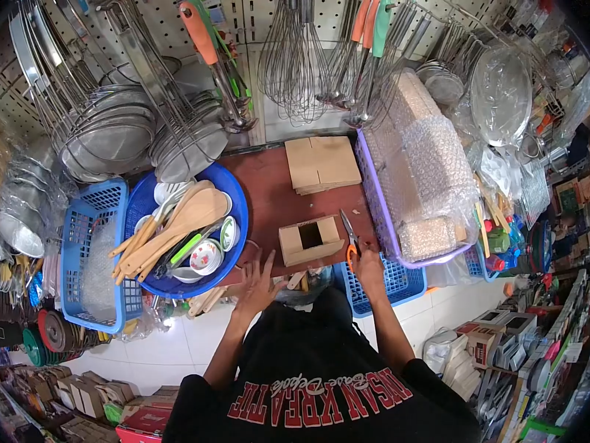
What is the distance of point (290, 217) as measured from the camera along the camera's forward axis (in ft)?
2.12

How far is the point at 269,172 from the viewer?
650 millimetres

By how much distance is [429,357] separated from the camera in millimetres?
1180

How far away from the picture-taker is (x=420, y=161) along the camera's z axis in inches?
14.78

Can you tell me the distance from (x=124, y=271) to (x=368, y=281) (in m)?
0.56

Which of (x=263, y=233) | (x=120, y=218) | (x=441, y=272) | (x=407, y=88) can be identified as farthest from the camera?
(x=441, y=272)

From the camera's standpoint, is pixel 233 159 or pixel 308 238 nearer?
pixel 308 238

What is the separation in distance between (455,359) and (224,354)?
1610mm

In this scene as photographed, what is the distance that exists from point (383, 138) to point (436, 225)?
252 millimetres

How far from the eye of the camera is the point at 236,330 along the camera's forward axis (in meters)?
0.45

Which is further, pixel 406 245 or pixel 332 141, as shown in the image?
pixel 332 141

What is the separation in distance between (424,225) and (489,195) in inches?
20.96

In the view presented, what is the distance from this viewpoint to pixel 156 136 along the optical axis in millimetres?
355

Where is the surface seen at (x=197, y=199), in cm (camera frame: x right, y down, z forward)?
(-24.8, -5.8, 54.0)

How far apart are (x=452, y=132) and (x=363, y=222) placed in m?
0.38

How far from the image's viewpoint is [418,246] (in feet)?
1.55

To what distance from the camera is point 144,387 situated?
1100 millimetres

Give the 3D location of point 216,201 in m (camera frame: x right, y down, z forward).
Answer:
(-0.204, -0.053, 0.566)

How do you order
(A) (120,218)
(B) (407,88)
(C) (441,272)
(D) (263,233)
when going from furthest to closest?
(C) (441,272)
(D) (263,233)
(A) (120,218)
(B) (407,88)

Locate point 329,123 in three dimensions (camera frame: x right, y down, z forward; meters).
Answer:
(0.117, -0.328, 0.708)

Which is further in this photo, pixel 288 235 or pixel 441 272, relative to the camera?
pixel 441 272

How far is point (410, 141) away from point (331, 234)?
268mm

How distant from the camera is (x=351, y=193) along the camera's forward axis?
67.7 cm
